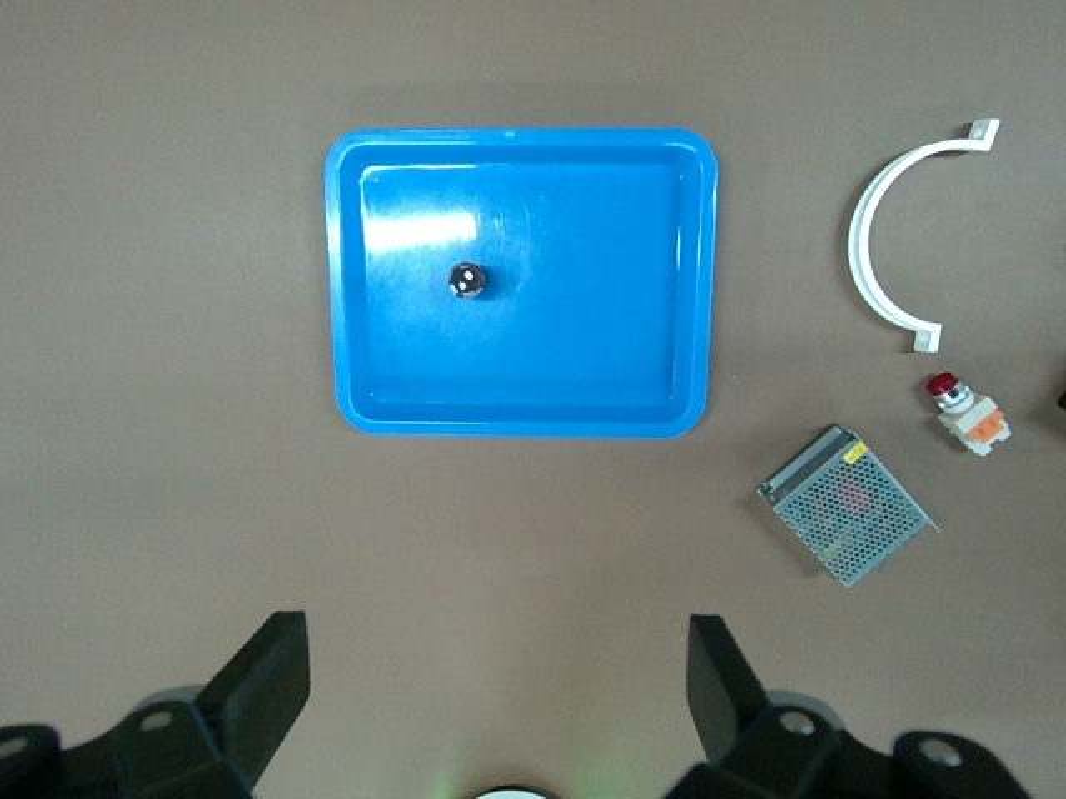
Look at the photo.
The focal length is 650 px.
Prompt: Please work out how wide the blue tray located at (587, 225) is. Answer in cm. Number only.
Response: 33.2

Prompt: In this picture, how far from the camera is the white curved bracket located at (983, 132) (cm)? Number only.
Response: 53.0

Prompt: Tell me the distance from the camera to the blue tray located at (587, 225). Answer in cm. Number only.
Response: 57.7

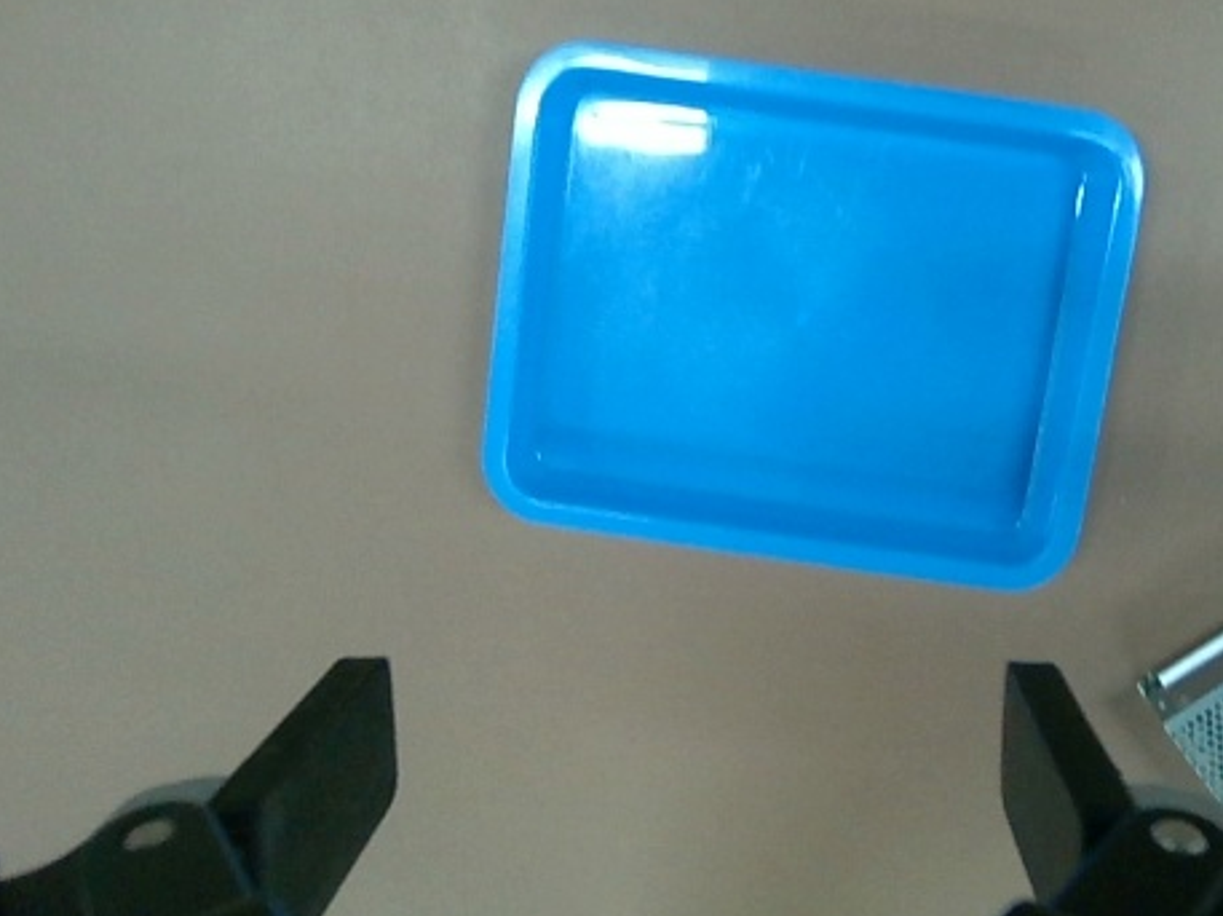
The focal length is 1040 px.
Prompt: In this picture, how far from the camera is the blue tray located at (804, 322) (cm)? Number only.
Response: 58.8

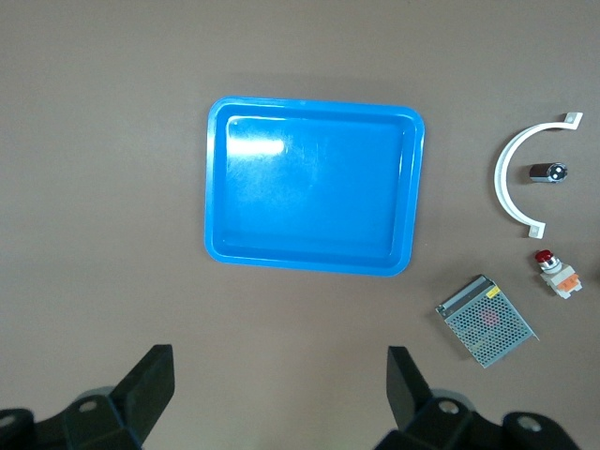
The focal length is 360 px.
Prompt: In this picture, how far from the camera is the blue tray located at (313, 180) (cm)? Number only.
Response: 59.7

